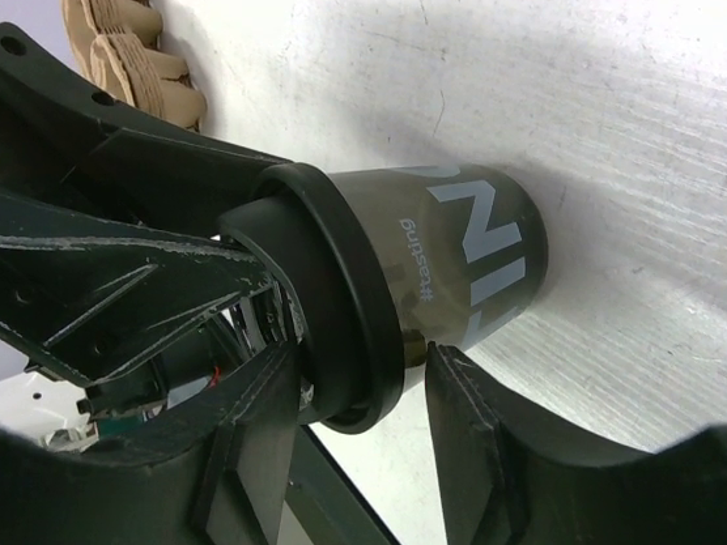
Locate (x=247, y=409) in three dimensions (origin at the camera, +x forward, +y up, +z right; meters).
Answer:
(0.091, -0.024, -0.020)

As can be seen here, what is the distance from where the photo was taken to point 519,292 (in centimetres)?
18.9

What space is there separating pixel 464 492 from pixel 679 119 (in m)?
0.122

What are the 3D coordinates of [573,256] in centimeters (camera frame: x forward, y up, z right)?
(18.9, 0.6, 7.7)

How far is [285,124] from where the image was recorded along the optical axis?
1.098ft

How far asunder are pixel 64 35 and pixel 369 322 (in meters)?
0.667

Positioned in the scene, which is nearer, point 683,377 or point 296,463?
point 683,377

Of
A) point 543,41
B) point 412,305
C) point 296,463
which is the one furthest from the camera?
point 296,463

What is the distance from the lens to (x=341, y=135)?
287 millimetres

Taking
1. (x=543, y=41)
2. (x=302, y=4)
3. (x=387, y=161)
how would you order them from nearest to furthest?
(x=543, y=41) → (x=387, y=161) → (x=302, y=4)

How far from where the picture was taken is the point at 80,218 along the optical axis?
148 mm

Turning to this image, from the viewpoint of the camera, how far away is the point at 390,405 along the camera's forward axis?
0.471ft

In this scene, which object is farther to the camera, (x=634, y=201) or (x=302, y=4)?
(x=302, y=4)

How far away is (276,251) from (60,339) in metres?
0.085

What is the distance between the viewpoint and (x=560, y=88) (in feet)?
0.575

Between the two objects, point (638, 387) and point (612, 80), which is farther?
point (638, 387)

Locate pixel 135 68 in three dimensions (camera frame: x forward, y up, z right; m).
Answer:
(0.392, 0.157, -0.176)

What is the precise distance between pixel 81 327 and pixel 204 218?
59 mm

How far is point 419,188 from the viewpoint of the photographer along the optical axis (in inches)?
6.57

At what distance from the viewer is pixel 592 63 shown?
0.537ft

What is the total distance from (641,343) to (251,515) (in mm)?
144

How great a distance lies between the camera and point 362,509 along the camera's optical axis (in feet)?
1.309

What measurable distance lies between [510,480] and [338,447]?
0.349 metres
